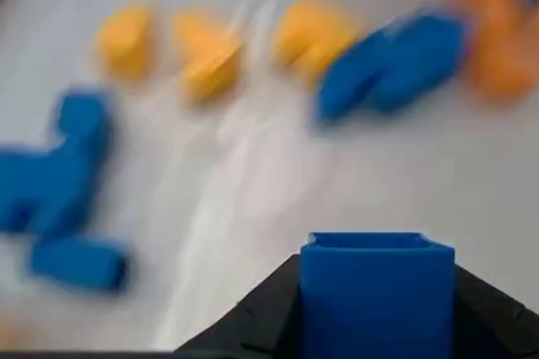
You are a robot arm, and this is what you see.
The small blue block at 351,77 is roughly 4 centimeters across.
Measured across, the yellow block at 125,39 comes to 4 centimeters.
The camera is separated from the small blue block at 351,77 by 33 centimeters.
